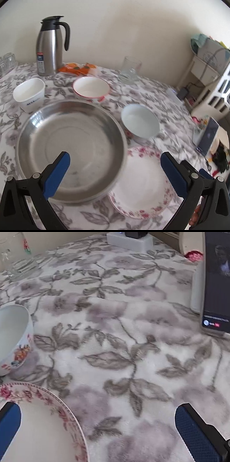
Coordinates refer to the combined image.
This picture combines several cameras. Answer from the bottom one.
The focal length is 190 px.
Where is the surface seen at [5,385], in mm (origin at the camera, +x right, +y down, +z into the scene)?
(-127, 46, 186)

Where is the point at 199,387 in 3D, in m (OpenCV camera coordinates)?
(0.093, 0.044, 0.185)

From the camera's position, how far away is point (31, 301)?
30.8cm

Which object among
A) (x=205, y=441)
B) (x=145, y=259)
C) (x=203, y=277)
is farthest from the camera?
(x=145, y=259)

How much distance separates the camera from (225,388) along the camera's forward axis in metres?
0.179

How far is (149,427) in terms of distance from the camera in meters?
0.170

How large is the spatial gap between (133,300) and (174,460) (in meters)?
0.223

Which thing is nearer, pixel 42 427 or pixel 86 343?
pixel 42 427

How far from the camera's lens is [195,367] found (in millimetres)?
200

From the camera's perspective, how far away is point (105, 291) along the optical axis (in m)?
0.305

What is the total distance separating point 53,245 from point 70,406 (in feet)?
1.739

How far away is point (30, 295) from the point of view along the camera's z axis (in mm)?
341

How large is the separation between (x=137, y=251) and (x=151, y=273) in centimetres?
10.7

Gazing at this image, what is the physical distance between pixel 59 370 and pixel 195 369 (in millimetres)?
163

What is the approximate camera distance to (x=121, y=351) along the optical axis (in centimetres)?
22.6

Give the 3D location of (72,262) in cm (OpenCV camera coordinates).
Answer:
(-9.8, -20.0, 39.9)

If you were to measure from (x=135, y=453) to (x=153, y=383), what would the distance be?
0.076m

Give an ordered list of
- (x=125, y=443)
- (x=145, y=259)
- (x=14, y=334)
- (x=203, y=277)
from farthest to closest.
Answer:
(x=145, y=259) → (x=14, y=334) → (x=203, y=277) → (x=125, y=443)

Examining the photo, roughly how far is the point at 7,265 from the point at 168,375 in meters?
0.421

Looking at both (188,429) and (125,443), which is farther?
(125,443)

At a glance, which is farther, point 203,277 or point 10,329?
point 10,329

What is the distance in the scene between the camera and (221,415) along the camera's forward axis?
6.41 inches

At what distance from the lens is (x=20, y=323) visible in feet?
0.783
